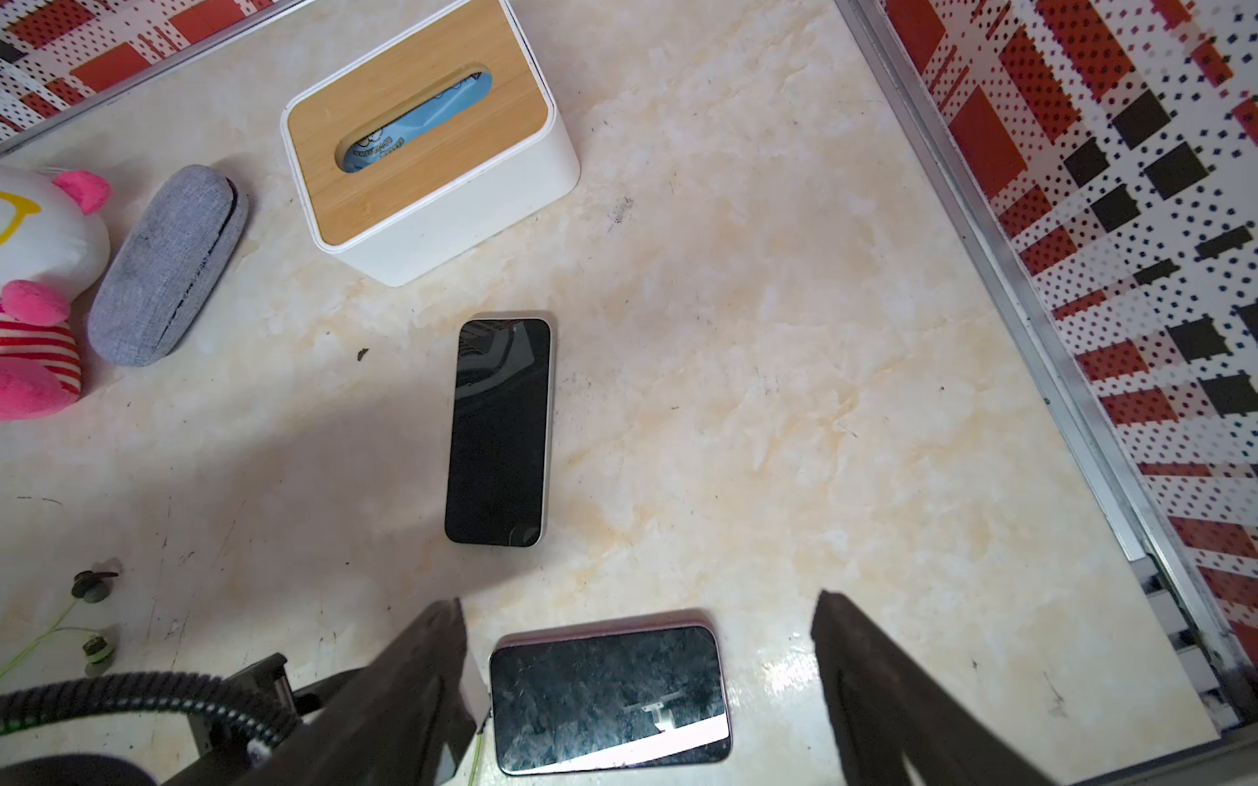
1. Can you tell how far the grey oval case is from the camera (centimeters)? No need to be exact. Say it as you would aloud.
Thirty-four centimetres
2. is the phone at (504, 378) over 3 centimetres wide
Yep
